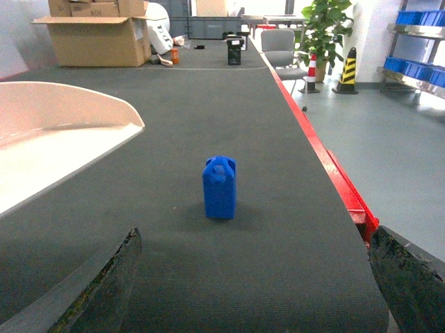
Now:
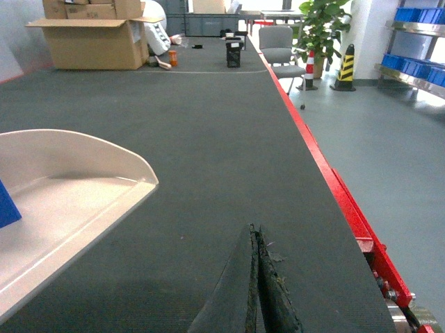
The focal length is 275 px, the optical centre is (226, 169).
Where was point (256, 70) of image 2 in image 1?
[256, 67]
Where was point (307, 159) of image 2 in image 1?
[303, 143]
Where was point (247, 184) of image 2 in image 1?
[242, 163]
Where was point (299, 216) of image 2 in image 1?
[292, 190]
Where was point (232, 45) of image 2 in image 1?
[233, 42]
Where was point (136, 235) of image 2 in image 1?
[130, 205]
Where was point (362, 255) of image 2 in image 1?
[354, 224]
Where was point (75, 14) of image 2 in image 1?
[79, 12]
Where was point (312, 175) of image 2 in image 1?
[307, 156]
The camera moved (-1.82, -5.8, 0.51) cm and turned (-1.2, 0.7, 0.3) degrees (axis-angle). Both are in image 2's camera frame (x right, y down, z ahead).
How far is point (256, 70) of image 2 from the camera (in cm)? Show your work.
Match in image 1: (256, 67)
Lens distortion: small
Corrected for the turn = (256, 67) rotated by (1.2, -0.7, -0.3) degrees = (252, 60)
Parallax in y = 60 - 70 = -10 px
Pixels from centre = 60 - 169 = -109 px
Depth = (focal length * move down - pixels from centre * move ahead) / parallax = (275 * (-5.8) - (-109) * 0.51) / (-10) = (-1595 - (-55.59)) / (-10) = -1539.41 / (-10) = 153.9 cm
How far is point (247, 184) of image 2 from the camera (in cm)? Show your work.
Match in image 1: (242, 163)
Lens distortion: small
Corrected for the turn = (242, 163) rotated by (1.2, -0.7, -0.3) degrees = (239, 157)
Parallax in y = 157 - 184 = -27 px
Pixels from centre = 157 - 169 = -12 px
Depth = (focal length * move down - pixels from centre * move ahead) / parallax = (275 * (-5.8) - (-12) * 0.51) / (-27) = (-1595 - (-6.12)) / (-27) = -1588.88 / (-27) = 58.8 cm
